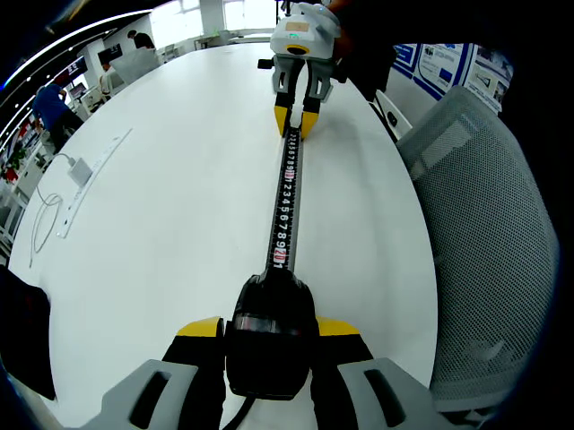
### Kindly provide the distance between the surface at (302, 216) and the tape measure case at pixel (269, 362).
15.6 centimeters

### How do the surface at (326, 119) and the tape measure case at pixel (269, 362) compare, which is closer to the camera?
the tape measure case at pixel (269, 362)

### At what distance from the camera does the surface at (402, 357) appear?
13.0 centimeters

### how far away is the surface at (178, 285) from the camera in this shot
16.5 centimeters

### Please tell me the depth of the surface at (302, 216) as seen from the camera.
20.4 centimeters

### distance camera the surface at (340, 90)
39.9 centimeters

